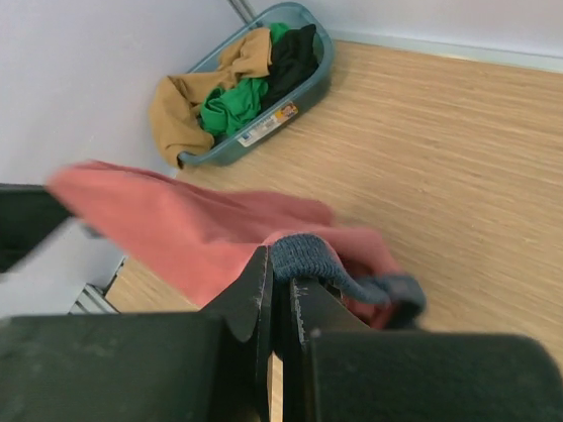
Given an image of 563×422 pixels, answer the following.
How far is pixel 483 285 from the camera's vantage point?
0.527m

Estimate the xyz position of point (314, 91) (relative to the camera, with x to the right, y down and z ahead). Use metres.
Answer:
(0.061, -0.218, 0.718)

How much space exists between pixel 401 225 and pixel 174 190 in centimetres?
40.2

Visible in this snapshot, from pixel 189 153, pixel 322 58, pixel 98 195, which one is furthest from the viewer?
pixel 189 153

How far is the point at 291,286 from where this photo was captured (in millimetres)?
102

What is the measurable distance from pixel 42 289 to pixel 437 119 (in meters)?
0.825

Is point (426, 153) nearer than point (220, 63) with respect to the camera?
Yes

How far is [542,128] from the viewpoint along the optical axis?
1.836ft

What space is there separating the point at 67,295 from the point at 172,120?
1.467 feet

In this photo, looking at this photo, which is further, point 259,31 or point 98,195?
point 259,31

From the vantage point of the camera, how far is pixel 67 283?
2.787ft

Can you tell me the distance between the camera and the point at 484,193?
56.6 cm

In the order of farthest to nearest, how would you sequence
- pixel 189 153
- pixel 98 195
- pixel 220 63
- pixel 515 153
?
1. pixel 220 63
2. pixel 189 153
3. pixel 515 153
4. pixel 98 195

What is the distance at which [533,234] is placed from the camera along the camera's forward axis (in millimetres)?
519

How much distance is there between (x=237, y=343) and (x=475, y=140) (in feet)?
2.111

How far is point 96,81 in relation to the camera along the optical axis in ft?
2.417

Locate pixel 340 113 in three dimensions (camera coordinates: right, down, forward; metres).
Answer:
(0.109, -0.181, 0.731)

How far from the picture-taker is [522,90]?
1.940 ft

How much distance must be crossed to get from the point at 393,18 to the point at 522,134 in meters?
0.306

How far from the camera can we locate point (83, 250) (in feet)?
2.787

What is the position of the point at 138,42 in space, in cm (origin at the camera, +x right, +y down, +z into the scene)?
(-28.0, -33.0, 77.1)

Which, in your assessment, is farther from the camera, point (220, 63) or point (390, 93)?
point (220, 63)

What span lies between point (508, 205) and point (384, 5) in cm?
40.1
